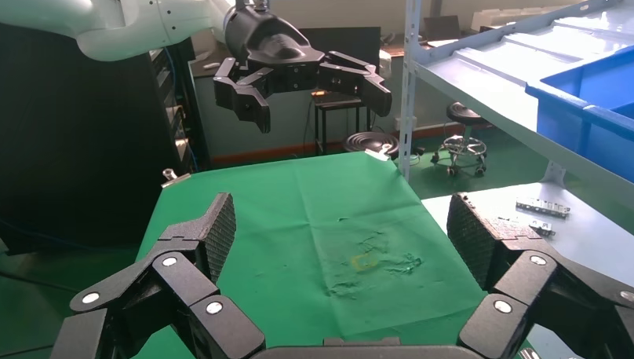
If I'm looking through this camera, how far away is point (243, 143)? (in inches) 102.0 in.
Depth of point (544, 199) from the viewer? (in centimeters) 88.6 cm.
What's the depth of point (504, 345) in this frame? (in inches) 2.7 in.
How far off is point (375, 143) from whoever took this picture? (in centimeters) 179.5 cm.
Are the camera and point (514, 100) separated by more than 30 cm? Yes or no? Yes.
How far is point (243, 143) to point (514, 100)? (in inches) 89.6 in.
